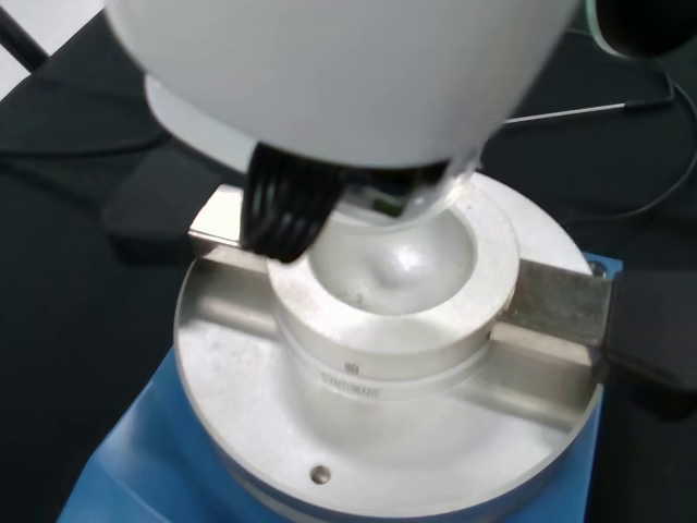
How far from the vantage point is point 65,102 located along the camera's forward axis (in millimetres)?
449

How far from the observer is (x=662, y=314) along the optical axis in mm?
189

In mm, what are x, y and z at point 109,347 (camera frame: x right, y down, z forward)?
(-117, 41, 325)

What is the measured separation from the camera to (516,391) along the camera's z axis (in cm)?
20.2

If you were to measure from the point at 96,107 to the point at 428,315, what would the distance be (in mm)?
342

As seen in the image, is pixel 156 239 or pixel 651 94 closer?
pixel 156 239

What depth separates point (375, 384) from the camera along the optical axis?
0.194m

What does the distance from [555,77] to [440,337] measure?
329 millimetres

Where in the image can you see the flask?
(447, 196)

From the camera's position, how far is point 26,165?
1.346ft

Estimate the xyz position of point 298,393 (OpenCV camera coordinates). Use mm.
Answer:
(-16, 40, 202)

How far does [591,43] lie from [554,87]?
6.3 centimetres

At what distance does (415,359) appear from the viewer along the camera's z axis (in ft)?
0.608

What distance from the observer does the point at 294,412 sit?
199 millimetres

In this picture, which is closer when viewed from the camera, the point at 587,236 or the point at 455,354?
the point at 455,354

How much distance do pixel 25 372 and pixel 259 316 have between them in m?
0.162

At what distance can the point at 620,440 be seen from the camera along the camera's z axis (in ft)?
0.944

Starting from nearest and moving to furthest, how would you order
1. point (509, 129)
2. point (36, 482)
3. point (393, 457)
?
point (393, 457) → point (36, 482) → point (509, 129)
